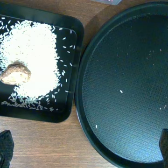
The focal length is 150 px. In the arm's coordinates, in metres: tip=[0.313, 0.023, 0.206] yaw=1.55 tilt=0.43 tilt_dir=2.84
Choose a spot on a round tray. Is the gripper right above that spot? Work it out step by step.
Round tray: pixel (134, 93)
Going straight down, the gripper lands at: (74, 98)
Offset right in the picture ≈ 0.130 m
Offset up in the picture ≈ 0.004 m
Picture right, in the arm's axes = (cos(yaw), sin(yaw)) = (cos(1.55), sin(1.55)) = (0.021, 1.000)
Picture up, in the arm's axes = (-sin(yaw), cos(yaw)) = (-1.000, 0.021)
Move = offset right × picture right + offset up × picture up = 0.130 × (0.021, 1.000) + 0.004 × (-1.000, 0.021) = (-0.001, 0.130) m
Goal = tip + move = (0.313, 0.023) + (-0.001, 0.130) = (0.312, 0.153) m
Length of the move = √((-0.001)² + 0.130²) = 0.130 m
Lined up (within 0.02 m)? 0.130 ≥ 0.02, so no
